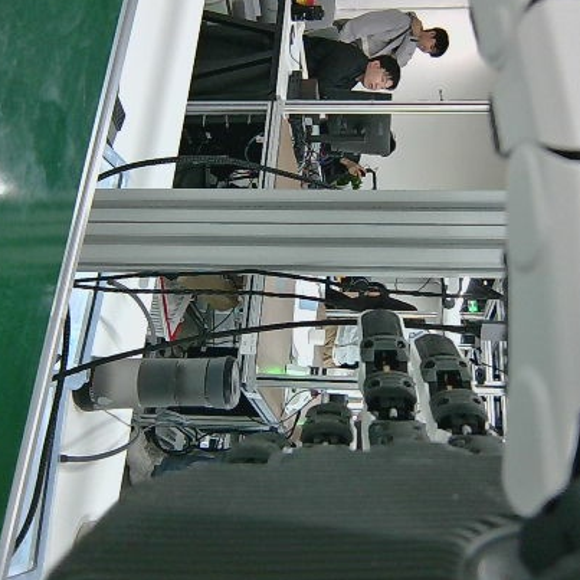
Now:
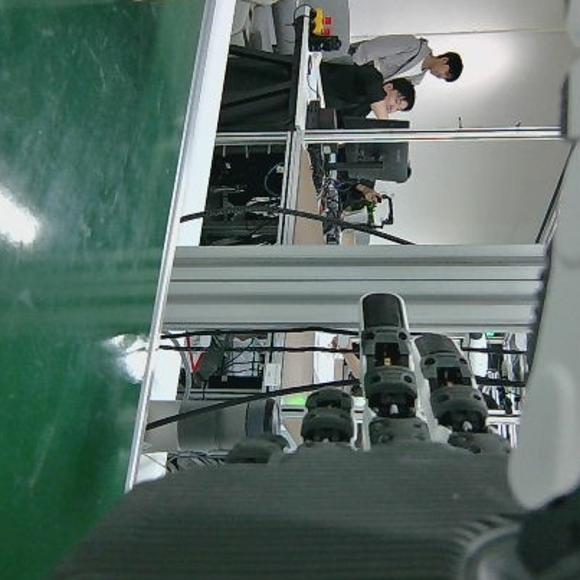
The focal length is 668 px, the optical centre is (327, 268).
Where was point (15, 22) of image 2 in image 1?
out of view
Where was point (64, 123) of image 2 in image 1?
out of view
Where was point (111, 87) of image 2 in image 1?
out of view
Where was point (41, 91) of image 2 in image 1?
out of view
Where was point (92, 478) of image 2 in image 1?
out of view
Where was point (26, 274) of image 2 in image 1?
out of view
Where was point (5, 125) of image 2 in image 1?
out of view
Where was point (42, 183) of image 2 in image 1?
out of view
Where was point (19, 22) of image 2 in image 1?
out of view
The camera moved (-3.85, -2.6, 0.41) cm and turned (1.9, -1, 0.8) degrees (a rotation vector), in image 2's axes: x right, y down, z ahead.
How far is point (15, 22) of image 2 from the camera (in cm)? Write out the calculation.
Same point in image 1: out of view, so can't triangulate
Depth: about 21.3 cm
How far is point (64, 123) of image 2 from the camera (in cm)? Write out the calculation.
Same point in image 1: out of view, so can't triangulate
Depth: about 24.4 cm
